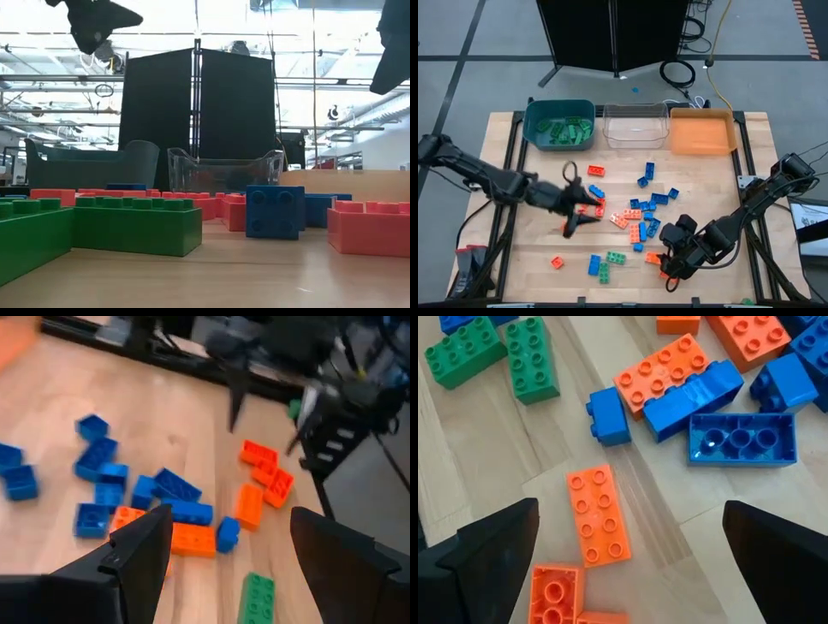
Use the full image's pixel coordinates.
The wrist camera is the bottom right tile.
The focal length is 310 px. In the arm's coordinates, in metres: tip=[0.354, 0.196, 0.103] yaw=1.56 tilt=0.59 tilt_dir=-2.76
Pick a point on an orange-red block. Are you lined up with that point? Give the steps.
Orange-red block: at (600, 516)
Spot straight below the gripper: (661, 511)
Error right in the image ~ -0.038 m
Error up in the image ~ -0.003 m
Image right, in the arm's axes = (cos(yaw), sin(yaw)) = (cos(1.56), sin(1.56)) = (0.011, 1.000)
Image up, in the arm's axes = (-sin(yaw), cos(yaw)) = (-1.000, 0.011)
Move = error right * image right + error up * image up = -0.038 * (0.011, 1.000) + (-0.003) * (-1.000, 0.011) = (0.003, -0.038) m
Goal = tip + move = (0.354, 0.196) + (0.003, -0.038) = (0.357, 0.158) m
Distance to move = sqrt(0.003**2 + (-0.038)**2) = 0.038 m
Lined up (within 0.02 m)? 0.038 >= 0.02, so no
